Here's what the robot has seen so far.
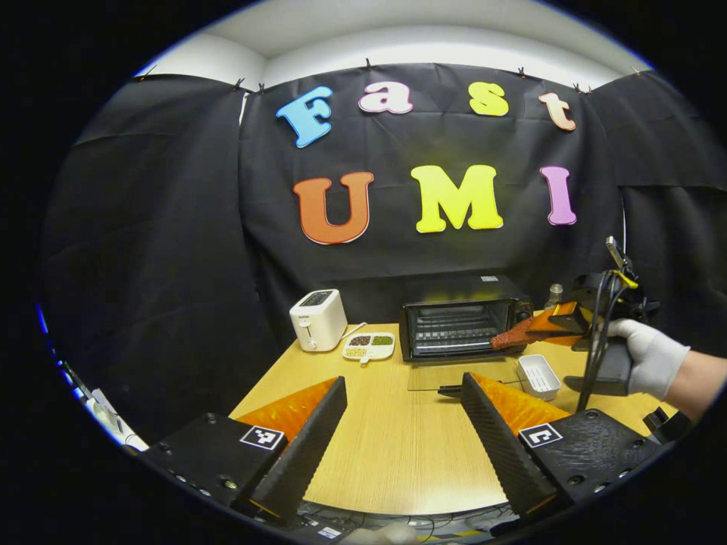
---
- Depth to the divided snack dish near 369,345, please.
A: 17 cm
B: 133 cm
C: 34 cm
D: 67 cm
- D
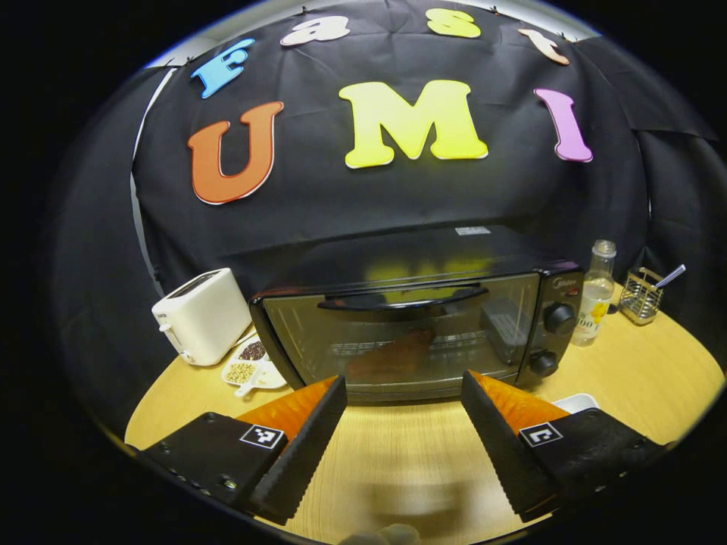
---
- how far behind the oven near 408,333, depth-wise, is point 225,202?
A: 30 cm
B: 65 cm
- A
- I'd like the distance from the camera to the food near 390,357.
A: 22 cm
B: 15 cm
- A
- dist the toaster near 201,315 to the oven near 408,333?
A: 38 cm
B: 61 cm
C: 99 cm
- A
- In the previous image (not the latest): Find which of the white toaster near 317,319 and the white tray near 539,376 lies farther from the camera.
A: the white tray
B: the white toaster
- B
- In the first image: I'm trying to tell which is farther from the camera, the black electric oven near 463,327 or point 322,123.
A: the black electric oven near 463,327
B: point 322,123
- B
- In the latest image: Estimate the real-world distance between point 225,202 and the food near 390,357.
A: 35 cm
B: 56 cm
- B
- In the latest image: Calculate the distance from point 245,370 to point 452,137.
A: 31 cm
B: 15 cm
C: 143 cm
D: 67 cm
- D
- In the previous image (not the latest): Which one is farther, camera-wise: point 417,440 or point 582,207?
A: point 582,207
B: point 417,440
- A
